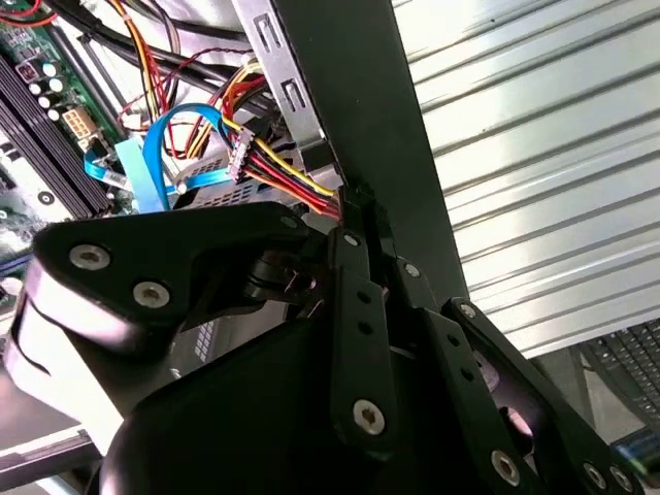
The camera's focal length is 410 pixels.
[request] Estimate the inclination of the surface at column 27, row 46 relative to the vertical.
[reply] 83°
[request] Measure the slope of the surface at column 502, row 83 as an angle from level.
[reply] 0°
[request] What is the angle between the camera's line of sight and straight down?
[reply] 32°
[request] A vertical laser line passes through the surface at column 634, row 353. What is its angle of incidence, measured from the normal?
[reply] 4°
